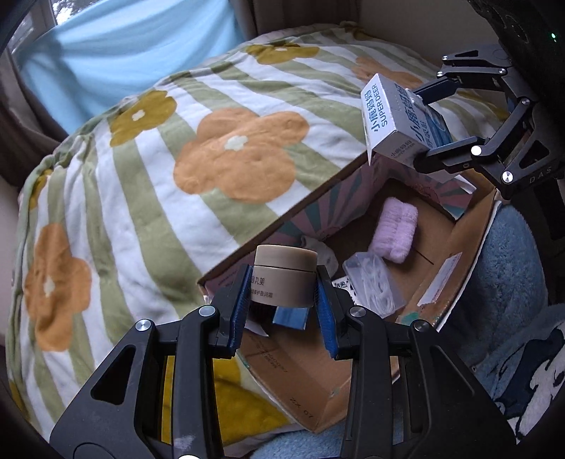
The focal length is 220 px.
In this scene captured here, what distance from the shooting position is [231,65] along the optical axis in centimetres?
63.5

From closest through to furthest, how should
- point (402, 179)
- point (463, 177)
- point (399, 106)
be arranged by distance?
point (399, 106), point (463, 177), point (402, 179)

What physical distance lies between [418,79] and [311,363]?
843 millimetres

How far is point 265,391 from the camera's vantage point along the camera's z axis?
12.3 centimetres

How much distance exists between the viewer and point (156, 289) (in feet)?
0.869

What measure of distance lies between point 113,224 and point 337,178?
41.5 centimetres

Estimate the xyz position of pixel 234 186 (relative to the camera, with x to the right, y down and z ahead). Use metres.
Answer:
(-0.079, -0.047, 0.346)

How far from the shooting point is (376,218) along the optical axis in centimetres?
29.0

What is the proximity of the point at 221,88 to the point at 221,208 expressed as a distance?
1.397 ft

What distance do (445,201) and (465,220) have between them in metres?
0.051

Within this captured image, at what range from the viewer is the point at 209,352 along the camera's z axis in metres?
0.062

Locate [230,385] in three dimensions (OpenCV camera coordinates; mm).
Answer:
(-63, 205, 195)

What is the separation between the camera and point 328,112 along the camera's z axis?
1.306 feet

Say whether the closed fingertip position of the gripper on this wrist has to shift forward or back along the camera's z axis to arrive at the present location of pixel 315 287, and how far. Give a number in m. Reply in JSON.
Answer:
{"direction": "back", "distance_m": 0.026}

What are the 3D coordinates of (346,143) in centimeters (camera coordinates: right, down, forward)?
(11.2, -12.8, 36.3)

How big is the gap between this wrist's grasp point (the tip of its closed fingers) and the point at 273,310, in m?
0.140

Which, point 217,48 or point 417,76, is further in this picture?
point 217,48

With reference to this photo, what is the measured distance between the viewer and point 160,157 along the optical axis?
418 millimetres

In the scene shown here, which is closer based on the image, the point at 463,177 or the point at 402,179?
the point at 463,177

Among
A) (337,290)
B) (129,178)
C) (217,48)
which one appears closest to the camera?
(337,290)

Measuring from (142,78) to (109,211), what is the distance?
0.850 m

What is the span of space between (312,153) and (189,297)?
1.019 ft

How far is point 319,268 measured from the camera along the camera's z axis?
112 mm

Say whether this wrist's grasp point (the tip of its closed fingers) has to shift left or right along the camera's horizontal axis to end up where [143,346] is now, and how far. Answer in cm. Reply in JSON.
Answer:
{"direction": "left", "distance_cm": 4.7}

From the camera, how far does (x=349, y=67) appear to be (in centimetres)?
53.0

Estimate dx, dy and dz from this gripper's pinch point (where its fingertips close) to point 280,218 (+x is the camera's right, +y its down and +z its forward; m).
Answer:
(-0.003, -0.031, 0.079)

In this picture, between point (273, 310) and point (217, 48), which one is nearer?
point (273, 310)
